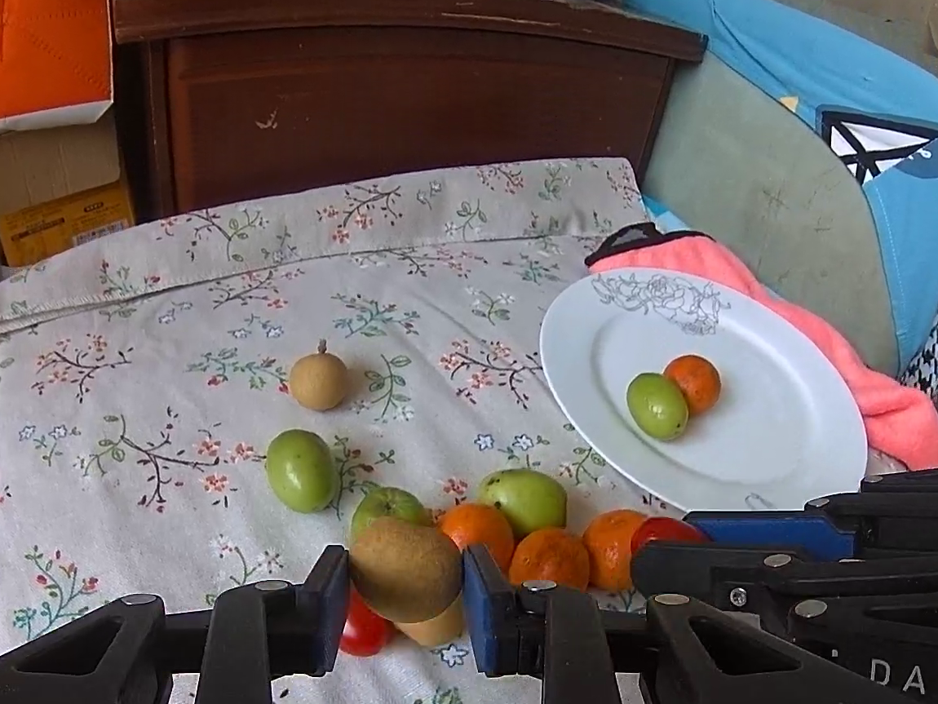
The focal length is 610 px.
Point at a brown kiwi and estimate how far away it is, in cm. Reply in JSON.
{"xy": [404, 569], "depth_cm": 14.1}
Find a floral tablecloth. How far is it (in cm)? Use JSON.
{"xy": [150, 372], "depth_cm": 28.7}
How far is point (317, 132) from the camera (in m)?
0.379
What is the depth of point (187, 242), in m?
0.345
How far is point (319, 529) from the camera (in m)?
0.236
